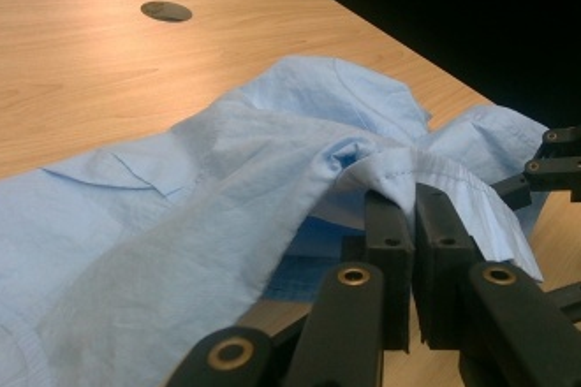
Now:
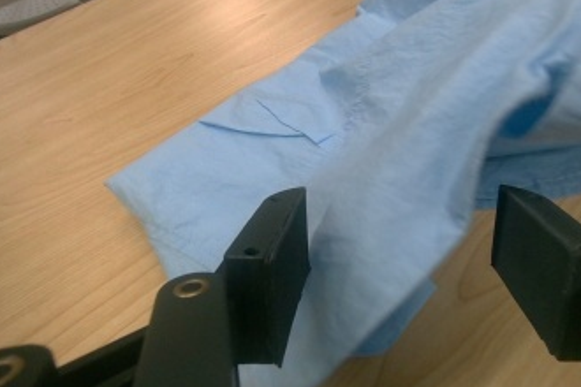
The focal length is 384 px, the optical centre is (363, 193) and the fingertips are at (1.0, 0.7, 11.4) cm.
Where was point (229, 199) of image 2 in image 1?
[57, 252]
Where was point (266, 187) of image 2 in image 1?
[104, 240]
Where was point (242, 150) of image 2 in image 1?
[86, 202]
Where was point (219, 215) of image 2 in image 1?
[40, 268]
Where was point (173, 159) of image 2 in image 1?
out of view
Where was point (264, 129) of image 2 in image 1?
[115, 182]
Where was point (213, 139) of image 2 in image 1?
[56, 189]
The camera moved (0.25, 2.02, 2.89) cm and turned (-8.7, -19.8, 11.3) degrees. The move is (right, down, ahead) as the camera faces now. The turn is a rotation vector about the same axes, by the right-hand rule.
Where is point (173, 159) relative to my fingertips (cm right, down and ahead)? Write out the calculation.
In image 1: out of view, so can't triangulate
Estimated depth ≈ 21.4 cm
Right of the camera = (x - centre x) × depth / focal length = (173 - 363) × 21.4 / 384 = -10.6 cm
Down from the camera = (y - centre y) × depth / focal length = (159 - 193) × 21.4 / 384 = -1.9 cm
Offset = (right, down, depth) - fingertips = (-10.6, -1.9, 21.4) - (1.0, 0.7, 11.4) = (-11.6, -2.6, 10.0) cm
Between the fingers? no
